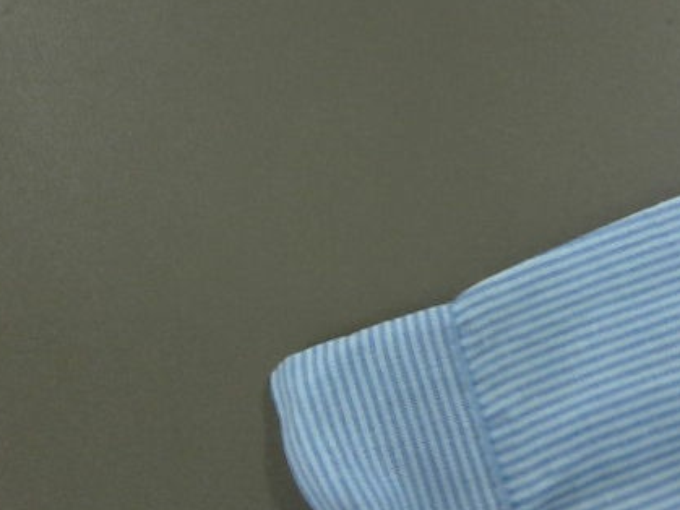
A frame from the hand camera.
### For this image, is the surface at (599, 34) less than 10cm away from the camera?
No

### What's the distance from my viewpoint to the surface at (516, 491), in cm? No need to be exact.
Around 16cm

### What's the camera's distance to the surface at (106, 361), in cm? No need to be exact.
Around 17cm

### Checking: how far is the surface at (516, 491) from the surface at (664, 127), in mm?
Around 90mm

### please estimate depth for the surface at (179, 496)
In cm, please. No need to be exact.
Around 17cm

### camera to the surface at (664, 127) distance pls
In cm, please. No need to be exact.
Around 17cm

